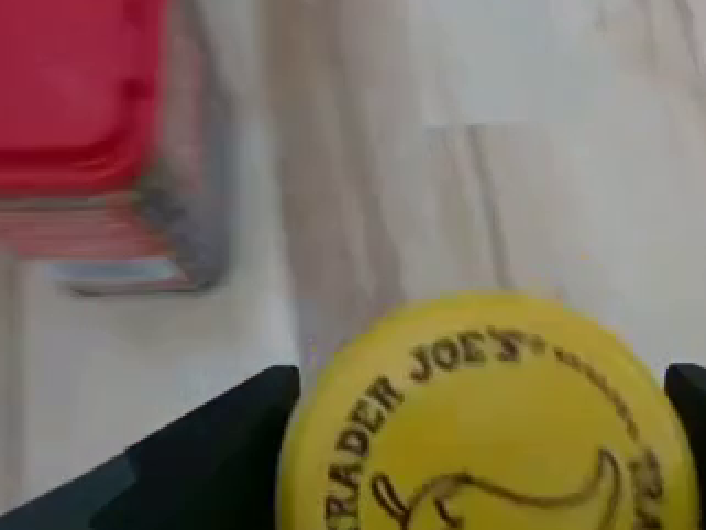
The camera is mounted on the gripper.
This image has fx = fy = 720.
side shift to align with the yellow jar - left: 0.3 cm
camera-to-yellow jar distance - 7.7 cm
